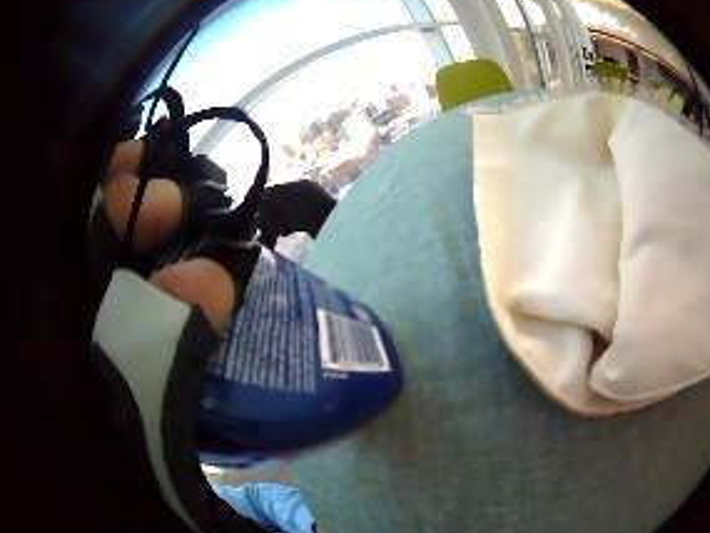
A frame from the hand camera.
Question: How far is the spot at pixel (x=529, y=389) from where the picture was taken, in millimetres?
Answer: 73

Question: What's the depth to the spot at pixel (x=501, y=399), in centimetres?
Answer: 8.2

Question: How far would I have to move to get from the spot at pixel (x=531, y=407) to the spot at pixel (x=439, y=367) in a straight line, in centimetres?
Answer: 7.1

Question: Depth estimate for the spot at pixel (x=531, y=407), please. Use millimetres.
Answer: 65

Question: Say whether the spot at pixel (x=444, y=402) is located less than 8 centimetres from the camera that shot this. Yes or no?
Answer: no

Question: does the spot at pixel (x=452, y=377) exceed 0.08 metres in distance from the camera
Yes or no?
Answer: yes

